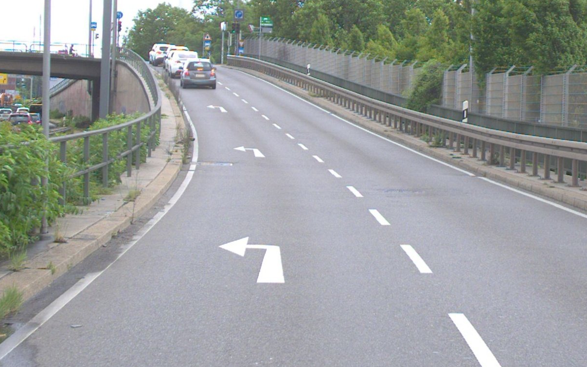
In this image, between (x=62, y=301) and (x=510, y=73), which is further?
(x=510, y=73)

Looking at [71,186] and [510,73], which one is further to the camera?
[510,73]

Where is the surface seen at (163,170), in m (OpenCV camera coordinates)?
(-2.54, -0.26, 32.73)

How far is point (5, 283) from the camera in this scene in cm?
1359

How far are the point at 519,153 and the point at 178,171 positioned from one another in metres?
8.75

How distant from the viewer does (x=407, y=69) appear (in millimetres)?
64111

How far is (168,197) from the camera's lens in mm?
25920

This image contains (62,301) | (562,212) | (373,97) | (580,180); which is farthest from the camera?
(373,97)

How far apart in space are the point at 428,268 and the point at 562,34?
21788 millimetres

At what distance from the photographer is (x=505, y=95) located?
147ft

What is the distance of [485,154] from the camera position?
41802 mm

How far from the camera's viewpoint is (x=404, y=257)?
17365 mm

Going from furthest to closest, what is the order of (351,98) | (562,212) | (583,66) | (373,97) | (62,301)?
(351,98) > (373,97) > (583,66) > (562,212) > (62,301)

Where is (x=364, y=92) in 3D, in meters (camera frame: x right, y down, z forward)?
(2.94, -3.78, 69.71)

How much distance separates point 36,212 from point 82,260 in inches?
42.1

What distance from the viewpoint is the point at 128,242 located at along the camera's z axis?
18908 mm

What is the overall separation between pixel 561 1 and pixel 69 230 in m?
20.6

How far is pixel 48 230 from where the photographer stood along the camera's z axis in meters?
16.7

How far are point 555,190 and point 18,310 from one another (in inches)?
715

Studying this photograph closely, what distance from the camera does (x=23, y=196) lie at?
15.9 metres

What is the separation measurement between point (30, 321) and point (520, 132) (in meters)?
25.2

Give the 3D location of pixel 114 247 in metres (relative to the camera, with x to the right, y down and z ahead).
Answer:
(-1.93, 0.68, 18.03)

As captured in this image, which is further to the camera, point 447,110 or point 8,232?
point 447,110
